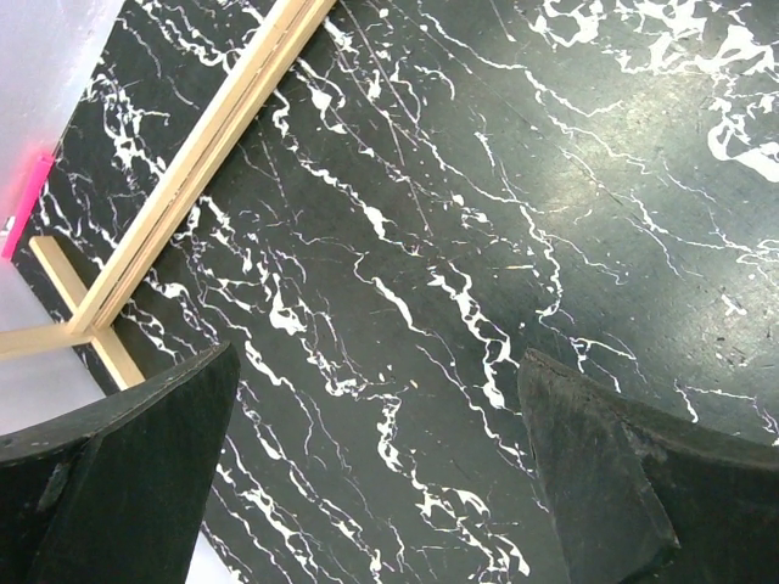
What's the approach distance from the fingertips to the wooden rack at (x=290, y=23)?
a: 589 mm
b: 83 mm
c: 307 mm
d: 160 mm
c
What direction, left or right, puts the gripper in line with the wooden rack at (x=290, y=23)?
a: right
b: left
b
